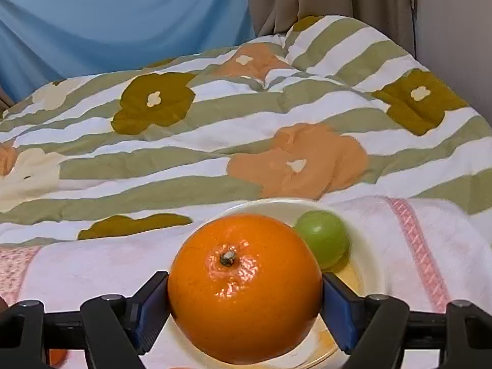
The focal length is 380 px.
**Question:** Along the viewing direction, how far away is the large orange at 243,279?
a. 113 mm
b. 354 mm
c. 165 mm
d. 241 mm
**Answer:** a

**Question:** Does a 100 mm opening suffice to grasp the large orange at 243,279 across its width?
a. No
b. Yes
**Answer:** b

